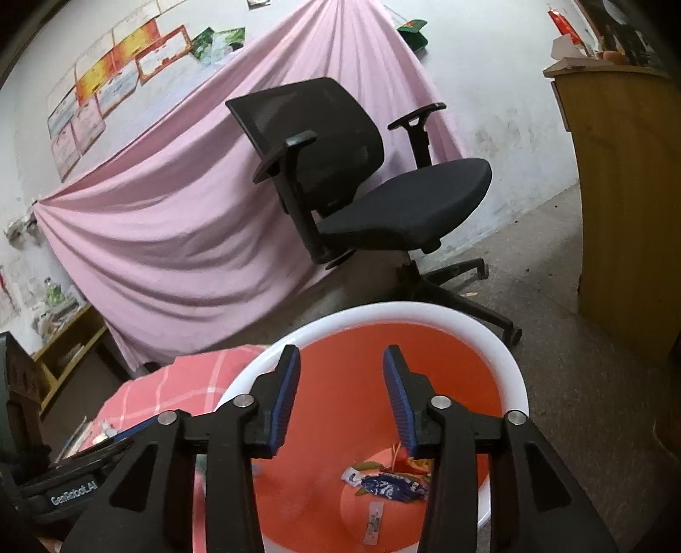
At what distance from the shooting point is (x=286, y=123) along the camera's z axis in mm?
659

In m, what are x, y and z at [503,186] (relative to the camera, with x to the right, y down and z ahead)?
(0.871, -0.518, 1.102)

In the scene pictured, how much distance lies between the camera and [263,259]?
0.990 meters

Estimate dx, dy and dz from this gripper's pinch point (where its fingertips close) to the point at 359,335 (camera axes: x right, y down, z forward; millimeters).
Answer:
(24, 22, 170)

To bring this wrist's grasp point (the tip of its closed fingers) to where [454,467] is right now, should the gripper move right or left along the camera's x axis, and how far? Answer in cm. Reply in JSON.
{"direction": "right", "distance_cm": 3.0}

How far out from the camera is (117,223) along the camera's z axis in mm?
791

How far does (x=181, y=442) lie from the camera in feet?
0.198

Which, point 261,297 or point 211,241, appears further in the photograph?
point 261,297

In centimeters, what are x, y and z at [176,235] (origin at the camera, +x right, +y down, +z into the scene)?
(-61.7, -18.9, 85.4)

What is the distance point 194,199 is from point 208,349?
0.648m

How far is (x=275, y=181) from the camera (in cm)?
54.5

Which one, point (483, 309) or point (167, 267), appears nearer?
point (483, 309)

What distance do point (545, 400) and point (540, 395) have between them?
0.023 meters

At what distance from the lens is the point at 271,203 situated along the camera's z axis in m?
0.917

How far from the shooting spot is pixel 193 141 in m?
0.762

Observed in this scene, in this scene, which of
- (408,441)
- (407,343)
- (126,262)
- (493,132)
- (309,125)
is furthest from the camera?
(493,132)

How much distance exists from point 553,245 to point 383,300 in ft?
2.909

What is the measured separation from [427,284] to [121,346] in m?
1.345

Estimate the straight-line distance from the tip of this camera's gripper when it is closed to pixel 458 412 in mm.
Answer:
69

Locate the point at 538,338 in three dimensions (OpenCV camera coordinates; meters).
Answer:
(0.642, 0.172, 0.642)

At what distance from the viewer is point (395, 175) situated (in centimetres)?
93.4

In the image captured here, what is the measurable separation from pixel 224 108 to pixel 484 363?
42.22 inches

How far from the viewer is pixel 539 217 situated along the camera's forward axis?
3.655 feet

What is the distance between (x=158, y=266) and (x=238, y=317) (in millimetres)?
406

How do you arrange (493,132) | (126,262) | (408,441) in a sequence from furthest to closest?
(493,132), (126,262), (408,441)

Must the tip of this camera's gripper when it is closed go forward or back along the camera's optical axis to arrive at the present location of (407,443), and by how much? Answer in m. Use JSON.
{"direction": "back", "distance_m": 0.059}

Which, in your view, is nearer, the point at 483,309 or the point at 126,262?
the point at 483,309
